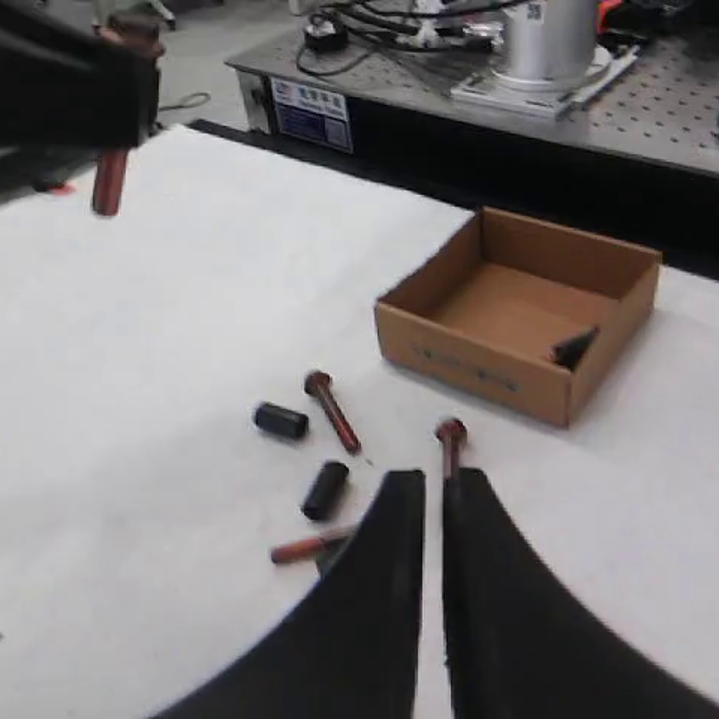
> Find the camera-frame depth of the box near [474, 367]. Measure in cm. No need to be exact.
Roughly 47 centimetres.
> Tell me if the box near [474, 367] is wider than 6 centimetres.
yes
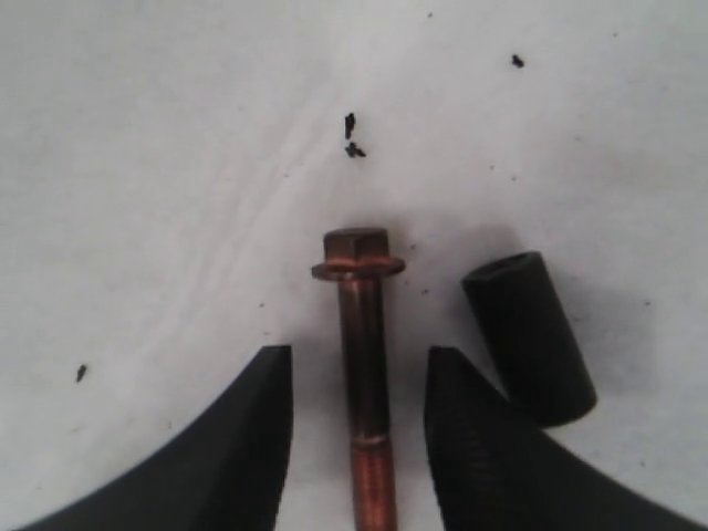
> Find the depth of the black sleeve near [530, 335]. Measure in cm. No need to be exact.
Roughly 11 centimetres.
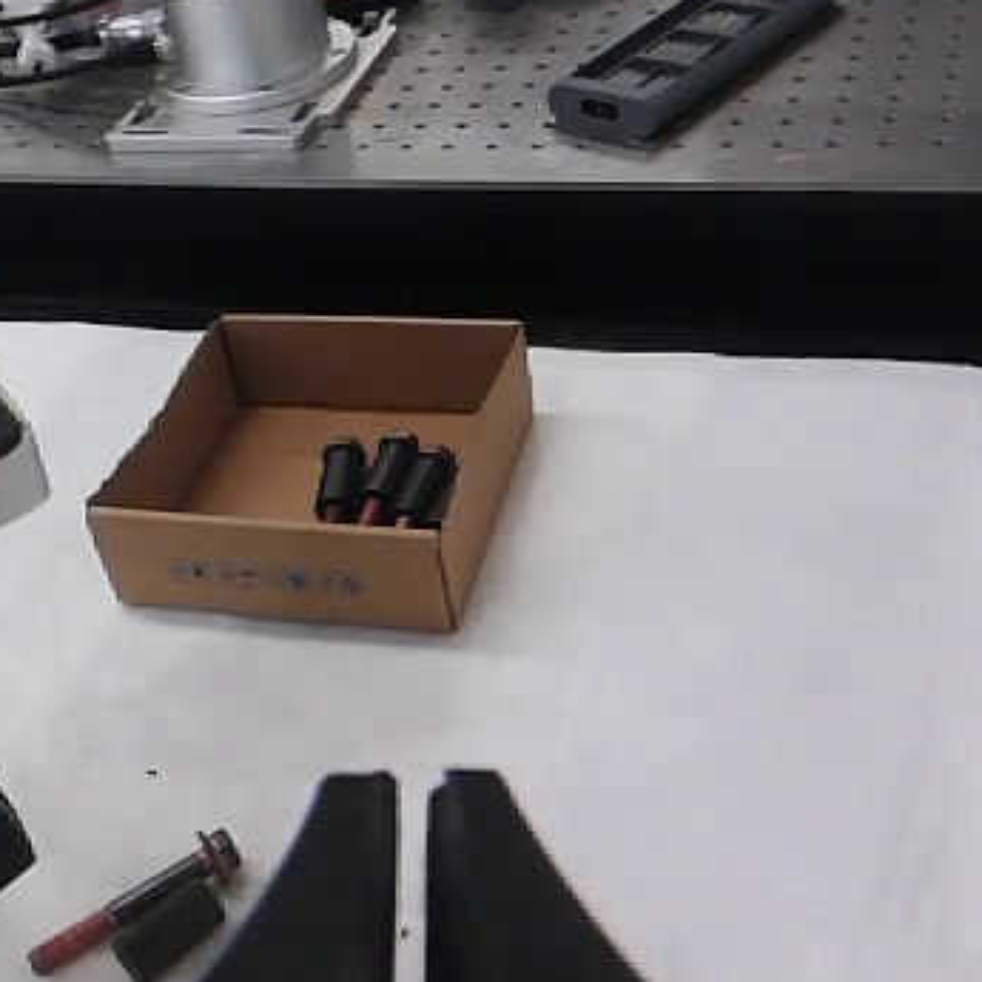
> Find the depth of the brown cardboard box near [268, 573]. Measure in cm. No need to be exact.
Roughly 54 centimetres.
